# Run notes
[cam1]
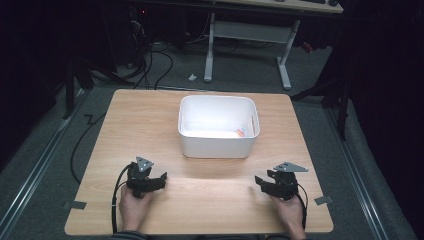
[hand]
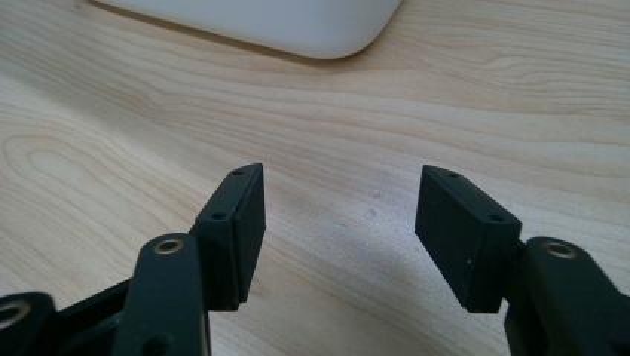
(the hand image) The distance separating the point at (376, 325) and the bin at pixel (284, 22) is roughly 140 millimetres.
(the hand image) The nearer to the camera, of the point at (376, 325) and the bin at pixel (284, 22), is the point at (376, 325).
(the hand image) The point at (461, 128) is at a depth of 150 millimetres.
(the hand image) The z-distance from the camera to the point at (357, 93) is 167 millimetres.
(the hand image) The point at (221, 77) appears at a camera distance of 183 millimetres.
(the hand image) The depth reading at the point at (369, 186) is 141 millimetres.
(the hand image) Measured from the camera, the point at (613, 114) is 146 millimetres away.
